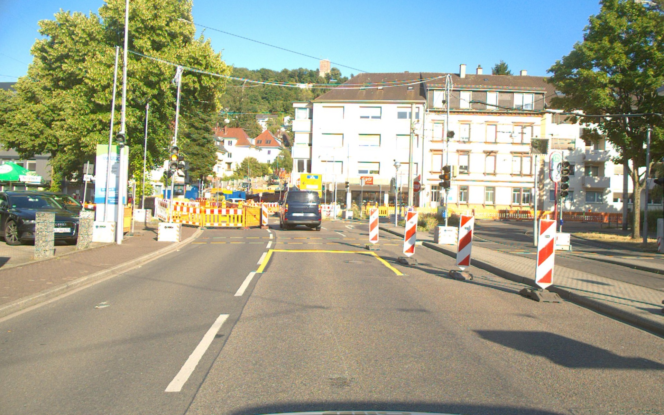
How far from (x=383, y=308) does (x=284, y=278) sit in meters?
3.40

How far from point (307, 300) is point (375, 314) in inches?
56.0

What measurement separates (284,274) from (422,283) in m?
2.87

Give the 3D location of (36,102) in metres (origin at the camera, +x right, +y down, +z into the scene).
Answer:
(-26.46, -8.53, 49.09)

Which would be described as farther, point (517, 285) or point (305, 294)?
point (517, 285)

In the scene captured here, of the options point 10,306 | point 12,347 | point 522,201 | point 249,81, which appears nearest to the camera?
point 12,347

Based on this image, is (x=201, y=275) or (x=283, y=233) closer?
(x=201, y=275)

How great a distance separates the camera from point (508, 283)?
1110 cm

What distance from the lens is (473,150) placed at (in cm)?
6217

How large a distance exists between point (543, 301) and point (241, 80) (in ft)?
43.0

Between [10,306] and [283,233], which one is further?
[283,233]

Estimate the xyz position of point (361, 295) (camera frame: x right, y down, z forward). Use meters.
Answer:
(0.40, 1.41, 8.99)

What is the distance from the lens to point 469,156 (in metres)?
62.1

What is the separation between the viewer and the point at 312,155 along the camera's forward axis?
63951mm

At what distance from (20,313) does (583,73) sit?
24529 mm

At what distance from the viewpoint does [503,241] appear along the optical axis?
25499 mm

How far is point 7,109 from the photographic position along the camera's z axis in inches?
1839

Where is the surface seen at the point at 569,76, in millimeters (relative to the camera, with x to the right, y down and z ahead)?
(11684, -6110, 28171)

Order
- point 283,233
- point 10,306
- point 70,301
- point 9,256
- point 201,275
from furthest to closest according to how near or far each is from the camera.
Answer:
1. point 283,233
2. point 9,256
3. point 201,275
4. point 70,301
5. point 10,306

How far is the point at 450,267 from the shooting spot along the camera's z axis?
13.6m

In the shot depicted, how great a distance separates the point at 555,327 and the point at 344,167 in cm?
5645

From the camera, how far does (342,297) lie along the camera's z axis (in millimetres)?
8847

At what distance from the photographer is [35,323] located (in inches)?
279
